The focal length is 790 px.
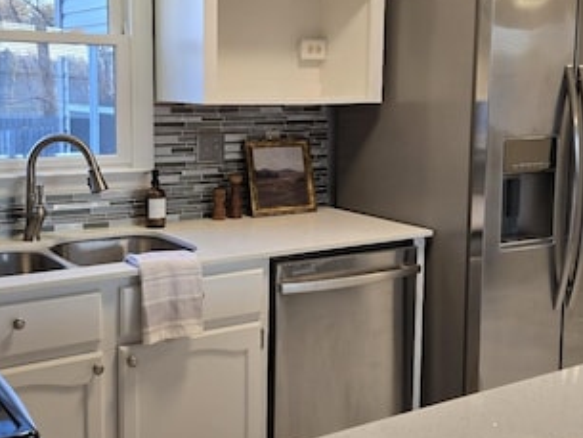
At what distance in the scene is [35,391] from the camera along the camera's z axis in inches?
82.8

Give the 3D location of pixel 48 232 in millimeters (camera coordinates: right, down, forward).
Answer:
(-832, 44, 2682)

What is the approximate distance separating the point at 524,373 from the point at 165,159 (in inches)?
60.4

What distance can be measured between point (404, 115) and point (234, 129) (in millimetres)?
657

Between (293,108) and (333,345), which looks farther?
(293,108)

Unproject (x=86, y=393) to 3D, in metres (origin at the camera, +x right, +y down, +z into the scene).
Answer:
(-0.56, 0.48, 2.18)

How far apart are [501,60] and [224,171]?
43.6 inches

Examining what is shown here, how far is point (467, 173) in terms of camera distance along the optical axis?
2.71 m

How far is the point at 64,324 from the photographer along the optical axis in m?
2.11

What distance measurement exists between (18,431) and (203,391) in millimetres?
1336

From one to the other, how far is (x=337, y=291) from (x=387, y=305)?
0.81ft

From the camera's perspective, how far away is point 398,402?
2.88 metres

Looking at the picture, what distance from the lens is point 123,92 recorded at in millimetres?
2819

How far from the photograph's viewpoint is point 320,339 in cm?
264

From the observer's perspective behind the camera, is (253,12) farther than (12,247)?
Yes

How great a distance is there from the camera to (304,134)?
326 centimetres

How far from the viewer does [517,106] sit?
274 centimetres

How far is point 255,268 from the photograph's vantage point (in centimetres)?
245

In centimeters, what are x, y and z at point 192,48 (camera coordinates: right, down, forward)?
(-34, -58, 262)

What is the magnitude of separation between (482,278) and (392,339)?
1.25 ft
